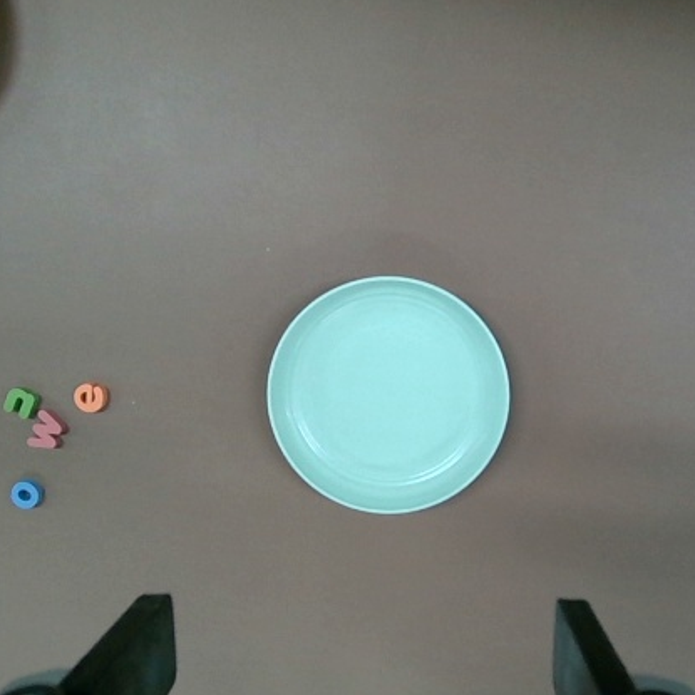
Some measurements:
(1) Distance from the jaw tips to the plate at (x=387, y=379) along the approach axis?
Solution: 390 mm
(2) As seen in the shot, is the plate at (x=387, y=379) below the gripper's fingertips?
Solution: no
